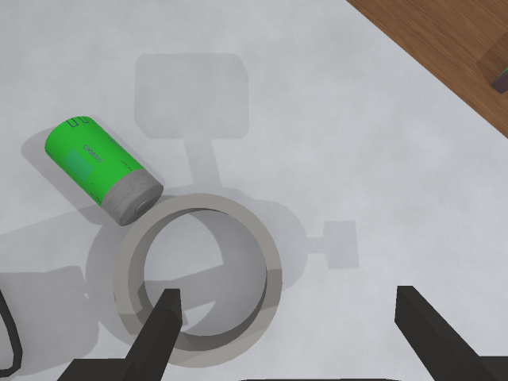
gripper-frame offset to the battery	left by 9.6 cm / up by 4.8 cm / forward by 4.9 cm
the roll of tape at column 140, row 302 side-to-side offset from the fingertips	left by 8.0 cm
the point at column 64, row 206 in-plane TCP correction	left by 13.6 cm / up by 2.0 cm
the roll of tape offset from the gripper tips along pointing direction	4.3 cm
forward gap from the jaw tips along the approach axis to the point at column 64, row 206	7.4 cm
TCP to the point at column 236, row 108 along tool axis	9.6 cm
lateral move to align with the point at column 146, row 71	left by 8.8 cm
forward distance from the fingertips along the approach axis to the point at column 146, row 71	10.5 cm
